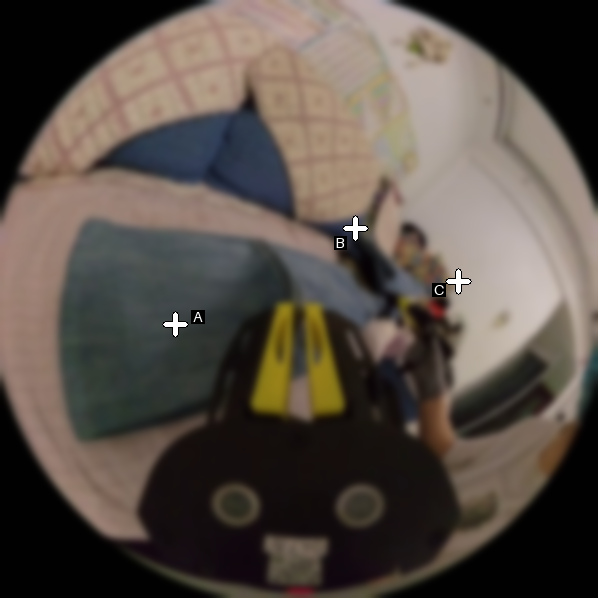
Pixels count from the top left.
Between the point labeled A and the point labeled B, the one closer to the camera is the point labeled A.
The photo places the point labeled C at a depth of 230.7cm.
